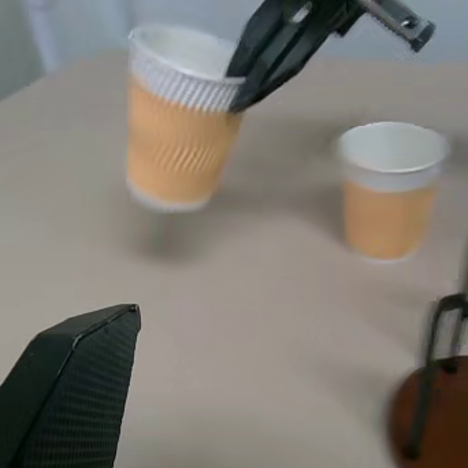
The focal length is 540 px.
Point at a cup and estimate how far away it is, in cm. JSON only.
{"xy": [385, 175], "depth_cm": 33.8}
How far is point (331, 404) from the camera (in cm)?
30.6
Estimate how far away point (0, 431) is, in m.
0.062
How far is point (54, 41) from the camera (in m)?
0.945
